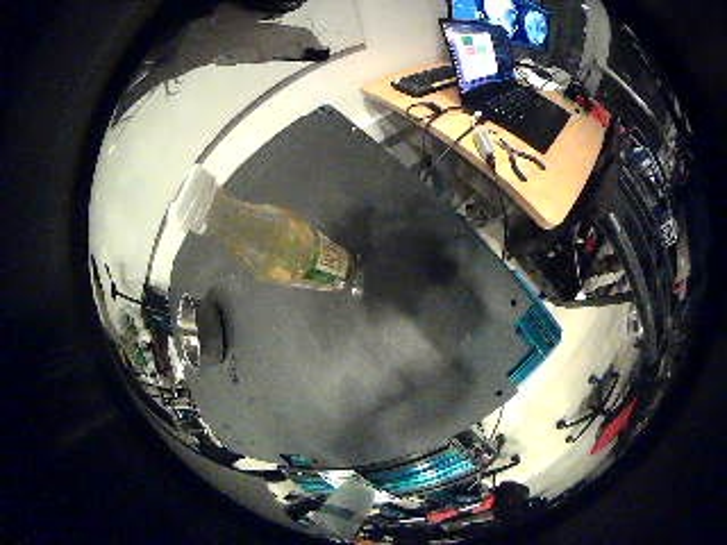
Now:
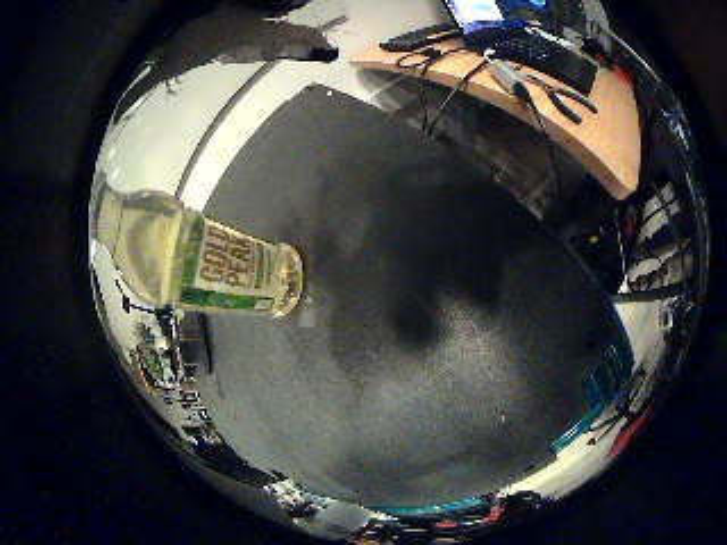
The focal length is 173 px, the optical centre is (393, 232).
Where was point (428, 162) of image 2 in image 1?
[429, 207]
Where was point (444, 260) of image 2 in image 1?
[436, 258]
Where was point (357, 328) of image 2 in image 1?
[391, 294]
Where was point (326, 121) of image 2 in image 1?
[354, 158]
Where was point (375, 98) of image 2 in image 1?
[377, 123]
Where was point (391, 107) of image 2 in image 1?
[388, 132]
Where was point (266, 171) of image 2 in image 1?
[301, 188]
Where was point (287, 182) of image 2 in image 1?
[328, 203]
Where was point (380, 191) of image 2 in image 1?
[402, 221]
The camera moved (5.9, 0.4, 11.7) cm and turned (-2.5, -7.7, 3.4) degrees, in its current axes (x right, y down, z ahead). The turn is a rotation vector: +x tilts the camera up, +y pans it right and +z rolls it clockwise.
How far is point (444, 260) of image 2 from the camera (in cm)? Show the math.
In image 1: (436, 258)
Lens distortion: small
With the camera's turn undone = (436, 258) rotated by (2.5, 7.7, -3.4) degrees = (463, 248)
Disparity in x = 463 - 444 = 19 px
Pixels from centre = 463 - 393 = 70 px
Depth = (focal length · move right - pixels from centre · move ahead) / disparity = (173 · 5.9 - 70 · 11.7) / 19 = (1020.7 - 819) / 19 = 201.7 / 19 = 10.6 cm
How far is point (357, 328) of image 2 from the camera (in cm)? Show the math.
In image 1: (391, 294)
Lens distortion: too large to triangulate
Depth by eye ≈ 11.5 cm
